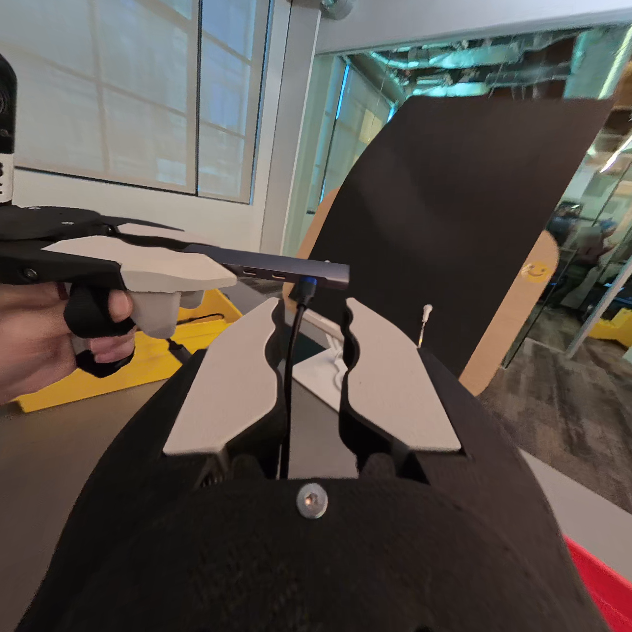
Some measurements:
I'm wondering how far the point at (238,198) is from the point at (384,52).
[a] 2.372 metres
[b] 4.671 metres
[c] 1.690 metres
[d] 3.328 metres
[a] 2.372 metres
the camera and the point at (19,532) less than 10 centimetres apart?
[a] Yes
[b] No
[b] No
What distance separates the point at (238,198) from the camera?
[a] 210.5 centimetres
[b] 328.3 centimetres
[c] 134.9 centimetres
[b] 328.3 centimetres
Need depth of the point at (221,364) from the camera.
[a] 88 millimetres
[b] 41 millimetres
[a] 88 millimetres
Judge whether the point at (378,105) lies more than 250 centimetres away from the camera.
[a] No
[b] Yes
[b] Yes
